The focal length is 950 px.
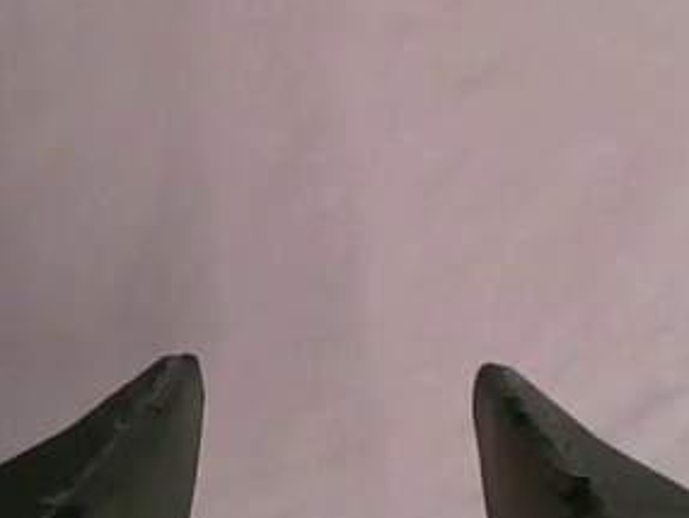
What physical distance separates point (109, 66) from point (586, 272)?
0.14 metres

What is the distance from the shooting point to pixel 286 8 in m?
0.22

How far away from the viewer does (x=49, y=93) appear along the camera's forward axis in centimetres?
19.4

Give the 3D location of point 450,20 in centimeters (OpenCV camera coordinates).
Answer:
(2.8, -6.2, 24.8)

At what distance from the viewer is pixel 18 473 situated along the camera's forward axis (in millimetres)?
97

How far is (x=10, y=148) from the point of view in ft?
0.62

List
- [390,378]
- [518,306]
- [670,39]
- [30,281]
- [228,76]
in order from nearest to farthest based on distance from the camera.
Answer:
1. [30,281]
2. [228,76]
3. [390,378]
4. [518,306]
5. [670,39]

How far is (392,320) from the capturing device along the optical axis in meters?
0.24

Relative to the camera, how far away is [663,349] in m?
0.29

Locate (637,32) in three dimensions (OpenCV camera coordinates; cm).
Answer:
(8.8, -6.8, 28.3)

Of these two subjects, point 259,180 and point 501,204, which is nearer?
point 259,180

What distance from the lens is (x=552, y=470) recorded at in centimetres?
10.0

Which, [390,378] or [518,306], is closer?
[390,378]

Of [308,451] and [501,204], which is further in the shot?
[501,204]

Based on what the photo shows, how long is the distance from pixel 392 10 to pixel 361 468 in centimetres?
11.4

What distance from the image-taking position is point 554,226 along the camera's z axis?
26.5 centimetres

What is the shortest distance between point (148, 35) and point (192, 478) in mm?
104

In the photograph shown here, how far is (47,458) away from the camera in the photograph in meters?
0.10

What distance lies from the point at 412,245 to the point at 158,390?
122mm

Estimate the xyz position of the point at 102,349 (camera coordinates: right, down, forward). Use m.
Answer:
(-0.051, 0.019, 0.199)

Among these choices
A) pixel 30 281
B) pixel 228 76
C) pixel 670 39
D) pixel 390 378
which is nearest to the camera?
pixel 30 281

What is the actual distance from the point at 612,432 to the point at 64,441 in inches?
8.03

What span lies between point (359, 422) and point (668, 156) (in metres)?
0.13
